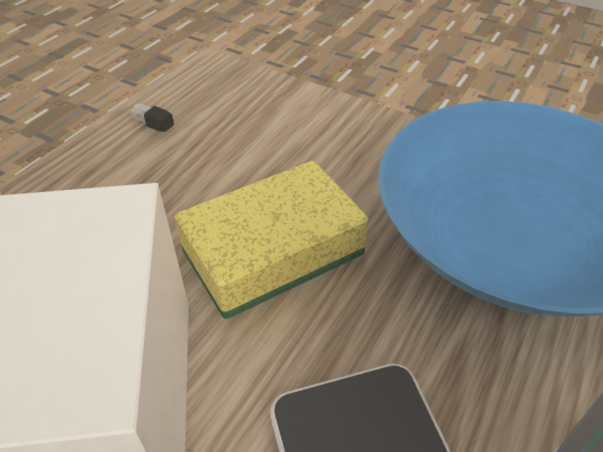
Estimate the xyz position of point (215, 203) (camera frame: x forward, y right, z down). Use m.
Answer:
(0.332, -0.051, -0.013)

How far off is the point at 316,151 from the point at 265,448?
22.6 cm

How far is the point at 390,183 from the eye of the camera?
13.34 inches

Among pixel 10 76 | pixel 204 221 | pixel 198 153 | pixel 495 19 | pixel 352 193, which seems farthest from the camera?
pixel 495 19

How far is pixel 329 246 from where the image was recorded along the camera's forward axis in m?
0.320

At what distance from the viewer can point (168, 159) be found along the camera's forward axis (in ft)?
1.353

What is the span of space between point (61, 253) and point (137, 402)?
0.251ft

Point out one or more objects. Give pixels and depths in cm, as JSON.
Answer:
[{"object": "bowl", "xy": [503, 203], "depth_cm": 37.3}]

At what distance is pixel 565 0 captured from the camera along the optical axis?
6.525ft

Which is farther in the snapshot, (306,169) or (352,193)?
(352,193)

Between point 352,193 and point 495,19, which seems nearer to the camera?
point 352,193

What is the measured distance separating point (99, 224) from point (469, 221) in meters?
0.232

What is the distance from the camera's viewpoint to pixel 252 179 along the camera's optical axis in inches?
15.60

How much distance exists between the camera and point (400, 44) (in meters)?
1.793

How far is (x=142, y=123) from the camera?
44.3 centimetres

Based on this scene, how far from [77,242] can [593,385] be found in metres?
0.259

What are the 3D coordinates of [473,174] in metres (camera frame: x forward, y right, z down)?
(0.386, 0.120, -0.036)

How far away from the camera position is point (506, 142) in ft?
1.273
